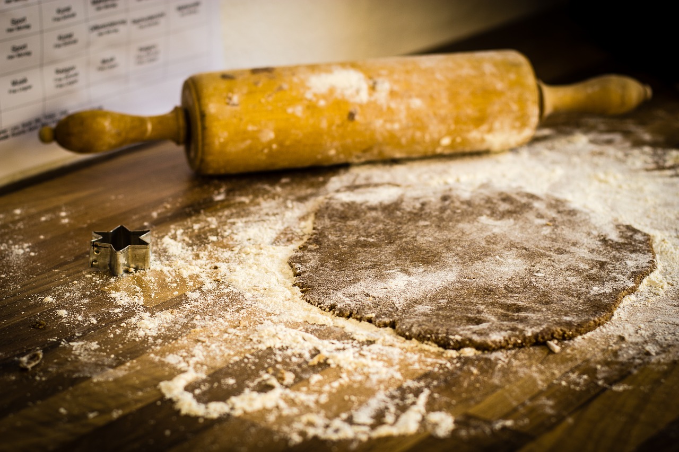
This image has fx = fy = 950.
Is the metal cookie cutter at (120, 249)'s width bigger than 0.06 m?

nope

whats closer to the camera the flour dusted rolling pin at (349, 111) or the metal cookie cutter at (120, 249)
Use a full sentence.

Measured from the camera, the closer of the flour dusted rolling pin at (349, 111) and the metal cookie cutter at (120, 249) is the metal cookie cutter.

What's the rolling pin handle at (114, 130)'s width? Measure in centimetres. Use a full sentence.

A gripper closing on the rolling pin handle at (114, 130) needs an opening of about 2.4 cm.

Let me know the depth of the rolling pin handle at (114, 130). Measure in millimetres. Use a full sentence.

The rolling pin handle at (114, 130) appears at a camera distance of 626 mm.

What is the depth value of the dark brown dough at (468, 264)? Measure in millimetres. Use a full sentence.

The camera sees the dark brown dough at (468, 264) at a depth of 546 mm.

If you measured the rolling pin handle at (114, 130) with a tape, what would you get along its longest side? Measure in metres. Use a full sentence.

The longest side of the rolling pin handle at (114, 130) is approximately 0.097 m.

